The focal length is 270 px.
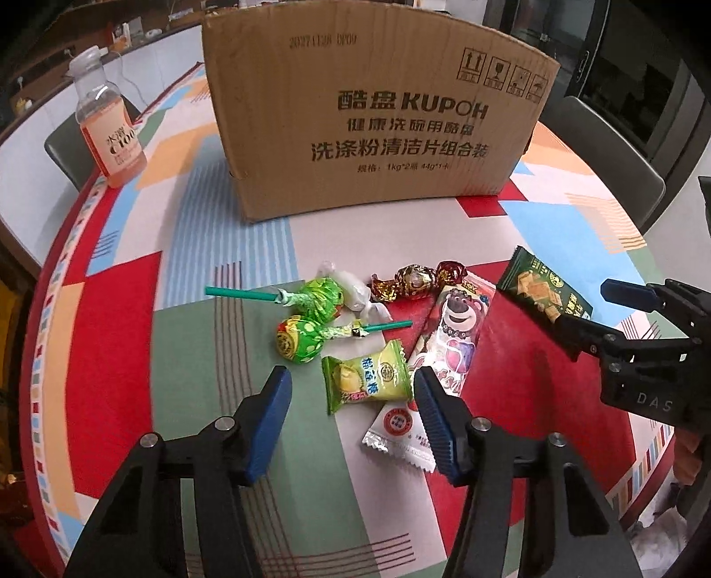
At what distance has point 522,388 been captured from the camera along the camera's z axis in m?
0.141

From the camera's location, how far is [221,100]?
0.099 m

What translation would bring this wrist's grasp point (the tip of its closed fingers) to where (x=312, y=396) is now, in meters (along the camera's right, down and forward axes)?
(-0.020, 0.014, 0.005)

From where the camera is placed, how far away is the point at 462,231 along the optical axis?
19.8 centimetres

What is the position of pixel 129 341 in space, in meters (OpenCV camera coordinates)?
(-0.151, 0.026, 0.140)

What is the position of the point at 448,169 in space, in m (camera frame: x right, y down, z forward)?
(0.073, -0.101, 0.181)

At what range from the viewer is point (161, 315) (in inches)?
5.94

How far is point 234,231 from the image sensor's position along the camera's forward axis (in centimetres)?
18.6

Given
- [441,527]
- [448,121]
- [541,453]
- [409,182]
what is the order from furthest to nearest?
1. [409,182]
2. [448,121]
3. [441,527]
4. [541,453]

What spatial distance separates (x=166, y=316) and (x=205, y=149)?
214mm

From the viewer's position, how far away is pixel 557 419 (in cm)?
13.0

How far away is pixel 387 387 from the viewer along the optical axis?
0.412 feet

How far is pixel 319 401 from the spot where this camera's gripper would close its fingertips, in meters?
0.024

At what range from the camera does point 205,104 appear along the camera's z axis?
0.327 meters

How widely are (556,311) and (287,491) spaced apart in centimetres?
20.5

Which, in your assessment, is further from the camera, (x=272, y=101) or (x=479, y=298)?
(x=479, y=298)

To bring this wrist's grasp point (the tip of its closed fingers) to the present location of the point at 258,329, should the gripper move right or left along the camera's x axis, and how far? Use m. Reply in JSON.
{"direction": "left", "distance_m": 0.054}

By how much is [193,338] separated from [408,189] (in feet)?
0.600

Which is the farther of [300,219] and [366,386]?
[300,219]

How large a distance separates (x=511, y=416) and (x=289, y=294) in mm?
144

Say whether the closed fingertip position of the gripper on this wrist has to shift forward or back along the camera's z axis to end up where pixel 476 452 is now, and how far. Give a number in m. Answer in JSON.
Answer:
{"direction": "back", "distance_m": 0.063}

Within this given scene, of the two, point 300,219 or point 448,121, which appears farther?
point 300,219

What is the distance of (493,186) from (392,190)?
3.98 inches

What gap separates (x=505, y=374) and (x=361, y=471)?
102 millimetres

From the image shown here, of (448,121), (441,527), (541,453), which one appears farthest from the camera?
(448,121)

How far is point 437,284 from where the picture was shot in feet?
0.522

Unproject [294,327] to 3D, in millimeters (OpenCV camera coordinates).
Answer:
(-27, 12, 127)
